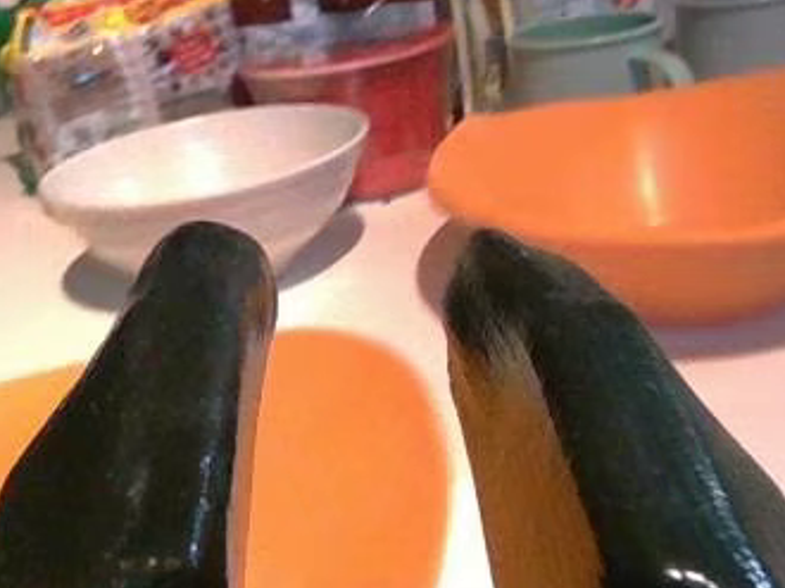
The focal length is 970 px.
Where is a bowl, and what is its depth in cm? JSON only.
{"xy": [215, 165], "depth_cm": 51.8}
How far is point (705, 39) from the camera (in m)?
0.52
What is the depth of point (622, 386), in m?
0.07
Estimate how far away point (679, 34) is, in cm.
53.3
